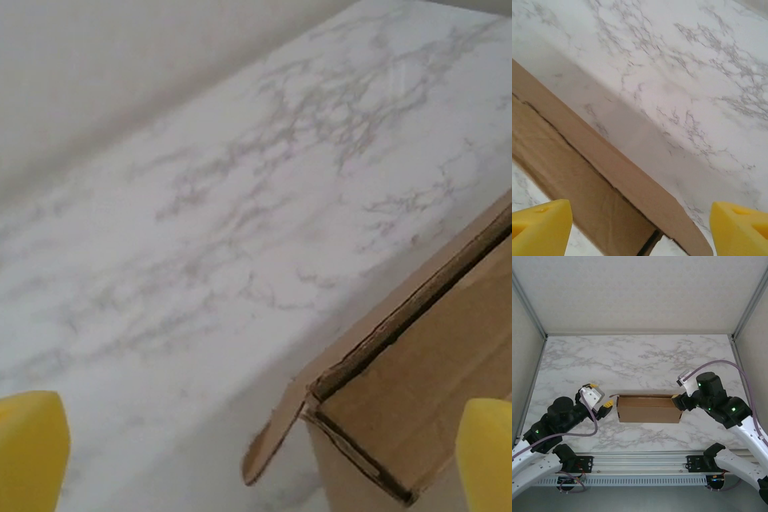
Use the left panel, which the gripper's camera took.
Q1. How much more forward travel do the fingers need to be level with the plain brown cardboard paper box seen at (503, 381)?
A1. 8.0 centimetres

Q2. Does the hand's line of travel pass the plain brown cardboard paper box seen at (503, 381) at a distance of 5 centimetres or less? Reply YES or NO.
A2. NO

